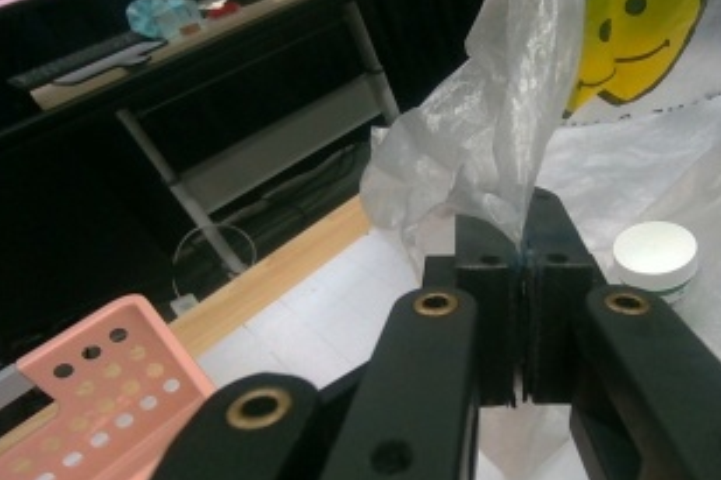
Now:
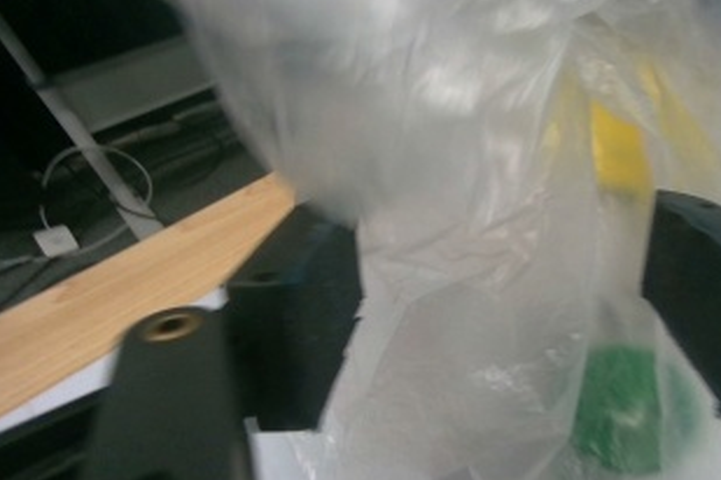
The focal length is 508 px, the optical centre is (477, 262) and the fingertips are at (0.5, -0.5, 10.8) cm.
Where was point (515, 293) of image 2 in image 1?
[526, 169]
